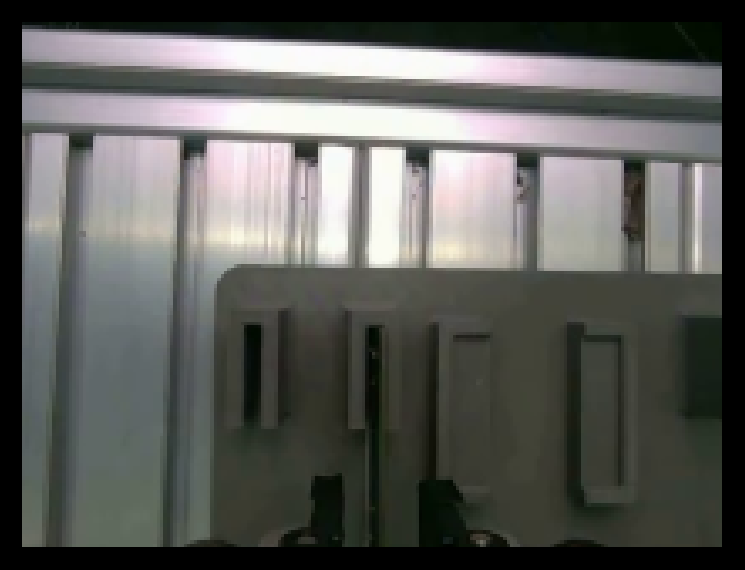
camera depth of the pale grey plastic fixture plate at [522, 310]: 18.5 centimetres
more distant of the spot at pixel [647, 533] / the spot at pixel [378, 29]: the spot at pixel [378, 29]
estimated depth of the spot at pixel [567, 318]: 18.6 centimetres
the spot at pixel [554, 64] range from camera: 19.8 centimetres
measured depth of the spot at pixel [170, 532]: 18.1 centimetres
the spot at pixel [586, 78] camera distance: 19.9 centimetres
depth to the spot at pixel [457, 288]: 18.4 centimetres
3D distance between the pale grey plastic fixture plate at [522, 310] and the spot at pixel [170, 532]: 14.4 centimetres
